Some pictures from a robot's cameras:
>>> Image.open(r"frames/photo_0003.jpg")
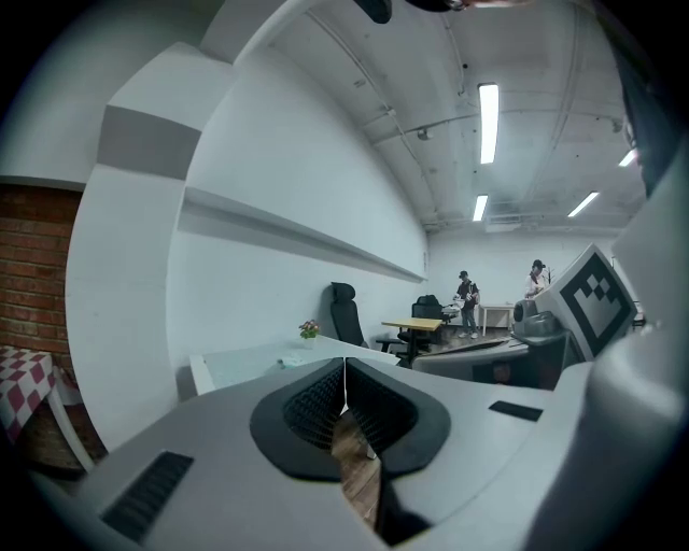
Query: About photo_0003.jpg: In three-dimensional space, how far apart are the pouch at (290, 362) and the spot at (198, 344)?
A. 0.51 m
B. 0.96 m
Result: A
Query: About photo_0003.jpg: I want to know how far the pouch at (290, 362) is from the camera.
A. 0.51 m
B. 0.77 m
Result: A
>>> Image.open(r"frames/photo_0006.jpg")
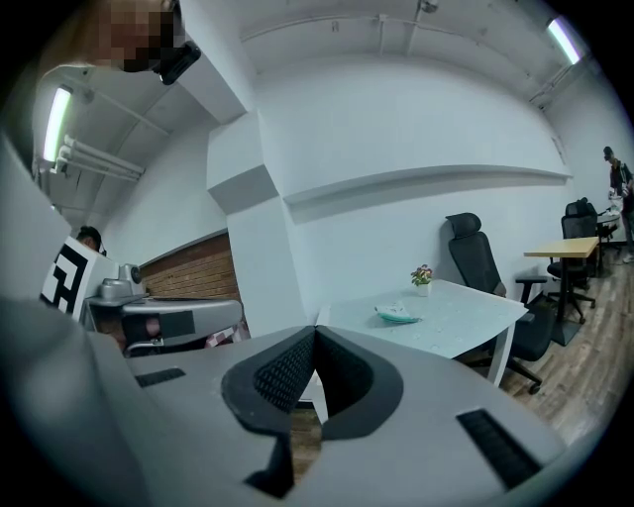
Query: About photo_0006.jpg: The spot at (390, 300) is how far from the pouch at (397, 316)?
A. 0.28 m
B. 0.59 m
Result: A
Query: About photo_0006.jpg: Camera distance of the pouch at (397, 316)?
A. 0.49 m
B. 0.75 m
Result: A
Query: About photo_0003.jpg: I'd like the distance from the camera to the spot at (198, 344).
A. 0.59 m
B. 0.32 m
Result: A
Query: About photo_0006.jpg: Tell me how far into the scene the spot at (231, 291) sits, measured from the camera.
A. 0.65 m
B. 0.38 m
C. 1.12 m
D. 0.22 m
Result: C
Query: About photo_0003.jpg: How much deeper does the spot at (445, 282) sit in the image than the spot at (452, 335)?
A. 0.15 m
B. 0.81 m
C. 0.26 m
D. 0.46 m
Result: B
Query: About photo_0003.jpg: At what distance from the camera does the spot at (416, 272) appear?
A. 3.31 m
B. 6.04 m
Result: A
